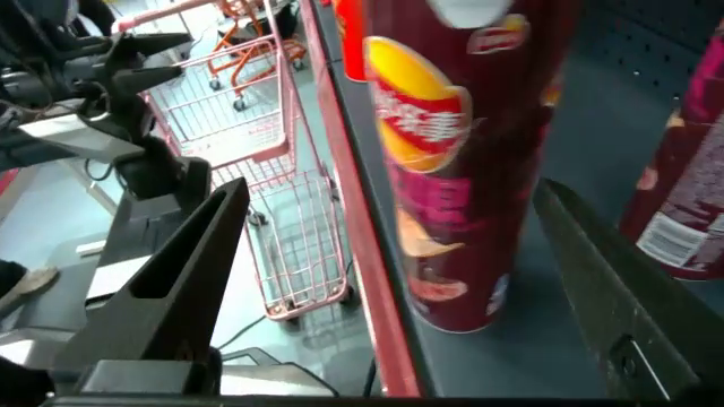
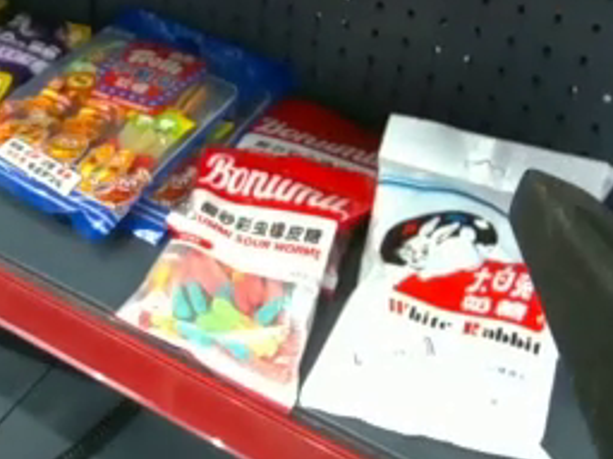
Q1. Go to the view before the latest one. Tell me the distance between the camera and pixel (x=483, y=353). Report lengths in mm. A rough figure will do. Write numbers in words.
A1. Two hundred nineteen millimetres.

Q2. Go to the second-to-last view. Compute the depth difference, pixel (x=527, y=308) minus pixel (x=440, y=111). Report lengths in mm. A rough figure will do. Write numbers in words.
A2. One hundred sixteen millimetres.

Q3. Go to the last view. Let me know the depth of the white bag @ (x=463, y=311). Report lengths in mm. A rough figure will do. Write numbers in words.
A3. Five hundred four millimetres.

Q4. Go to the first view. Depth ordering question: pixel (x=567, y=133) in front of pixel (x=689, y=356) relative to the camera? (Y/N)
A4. N.

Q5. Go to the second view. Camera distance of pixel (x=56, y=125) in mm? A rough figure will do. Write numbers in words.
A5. Five hundred ninety millimetres.

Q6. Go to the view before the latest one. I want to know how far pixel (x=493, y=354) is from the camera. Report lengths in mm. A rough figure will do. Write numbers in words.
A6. Two hundred eighteen millimetres.

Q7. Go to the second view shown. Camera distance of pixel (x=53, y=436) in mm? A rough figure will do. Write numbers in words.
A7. Eight hundred seventy-two millimetres.

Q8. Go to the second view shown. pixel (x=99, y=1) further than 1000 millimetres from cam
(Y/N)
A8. N.

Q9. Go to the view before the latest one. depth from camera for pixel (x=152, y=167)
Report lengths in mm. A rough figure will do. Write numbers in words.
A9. Five hundred sixty-four millimetres.

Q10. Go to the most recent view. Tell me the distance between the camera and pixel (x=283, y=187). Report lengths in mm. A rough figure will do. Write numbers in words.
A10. Five hundred forty-six millimetres.

